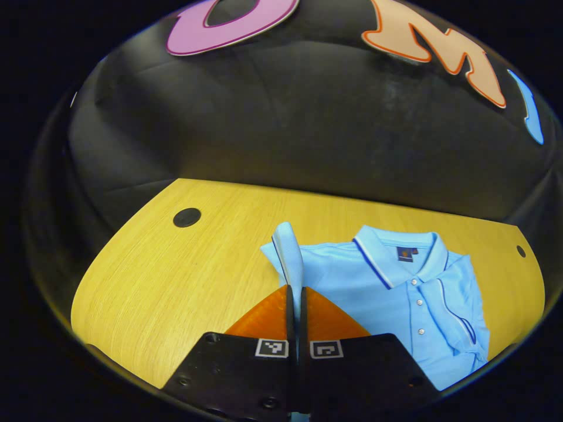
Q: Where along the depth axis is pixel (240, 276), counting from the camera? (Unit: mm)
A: Somewhere near 208 mm.
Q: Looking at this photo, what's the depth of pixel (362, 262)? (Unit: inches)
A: Its depth is about 8.8 in.
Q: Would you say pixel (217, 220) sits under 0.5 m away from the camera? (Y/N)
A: Y
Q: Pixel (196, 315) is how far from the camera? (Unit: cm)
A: About 16.3 cm.
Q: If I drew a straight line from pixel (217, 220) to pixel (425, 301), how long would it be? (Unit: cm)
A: Looks like 33.2 cm.
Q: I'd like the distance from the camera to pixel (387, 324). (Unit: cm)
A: Depth: 14.5 cm.
